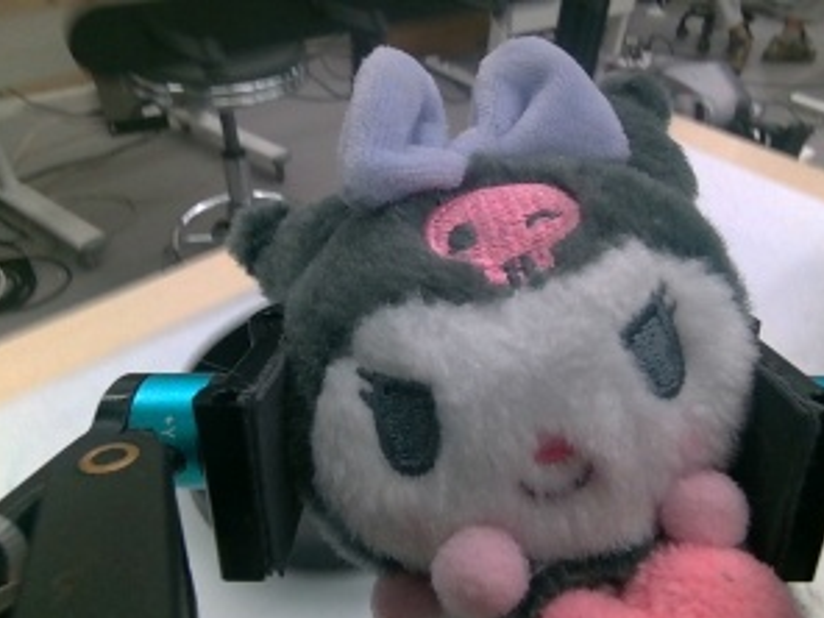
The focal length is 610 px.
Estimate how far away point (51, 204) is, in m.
1.44
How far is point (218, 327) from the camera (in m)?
0.36
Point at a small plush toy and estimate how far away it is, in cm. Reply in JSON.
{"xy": [505, 285], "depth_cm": 7.6}
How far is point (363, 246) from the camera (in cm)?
8.2
